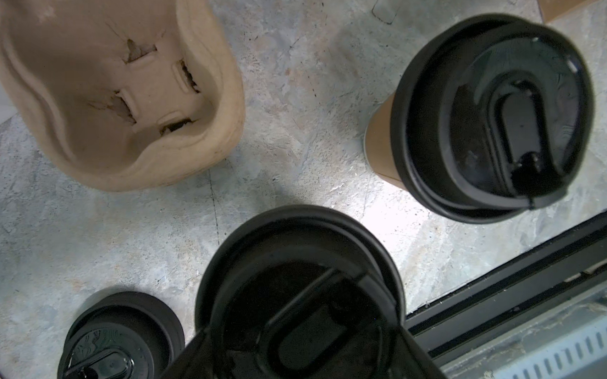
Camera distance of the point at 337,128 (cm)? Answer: 20.1 cm.
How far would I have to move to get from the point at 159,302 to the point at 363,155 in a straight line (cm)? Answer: 21.0 cm.
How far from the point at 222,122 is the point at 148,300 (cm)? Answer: 16.5 cm.
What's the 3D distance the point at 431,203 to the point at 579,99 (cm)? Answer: 6.9 cm.
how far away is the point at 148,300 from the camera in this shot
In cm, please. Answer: 19.5 cm.
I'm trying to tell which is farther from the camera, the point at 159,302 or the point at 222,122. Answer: The point at 159,302.
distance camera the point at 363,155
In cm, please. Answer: 20.4 cm.
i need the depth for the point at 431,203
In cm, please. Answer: 11.4 cm.
